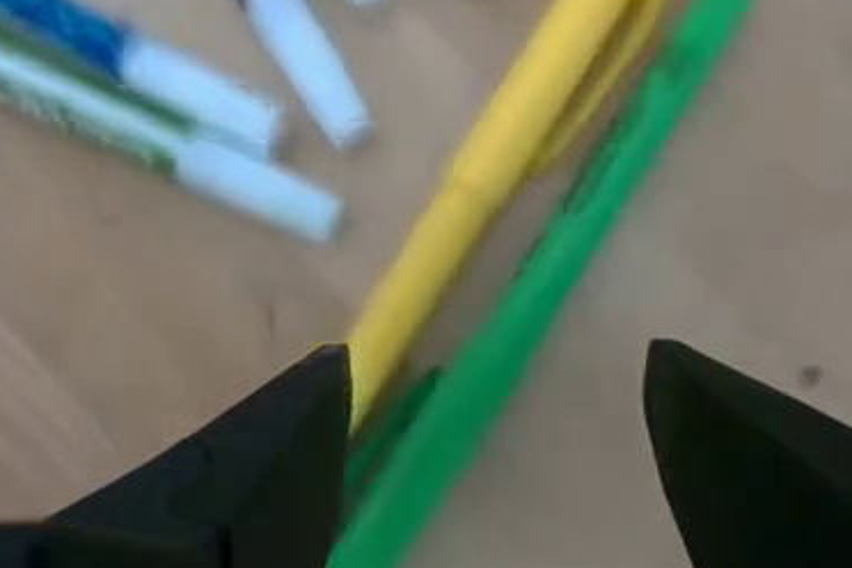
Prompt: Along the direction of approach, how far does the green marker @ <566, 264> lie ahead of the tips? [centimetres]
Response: 1.7 cm

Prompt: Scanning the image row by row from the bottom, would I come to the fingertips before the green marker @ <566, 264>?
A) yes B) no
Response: A

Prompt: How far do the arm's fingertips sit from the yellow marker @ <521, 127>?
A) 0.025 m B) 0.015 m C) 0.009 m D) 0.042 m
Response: D

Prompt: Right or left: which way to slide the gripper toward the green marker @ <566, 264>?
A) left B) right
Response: B

